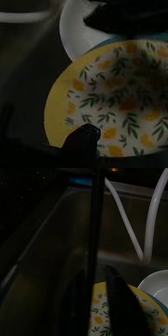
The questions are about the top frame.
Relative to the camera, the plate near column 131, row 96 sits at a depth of 42.7cm.
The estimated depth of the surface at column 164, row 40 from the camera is 46.4cm.
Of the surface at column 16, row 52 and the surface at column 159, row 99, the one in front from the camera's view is the surface at column 159, row 99.
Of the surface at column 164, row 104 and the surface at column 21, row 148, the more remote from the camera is the surface at column 164, row 104.
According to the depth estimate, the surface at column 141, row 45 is 47.2cm from the camera.
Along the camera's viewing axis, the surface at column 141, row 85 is 43.4cm out.
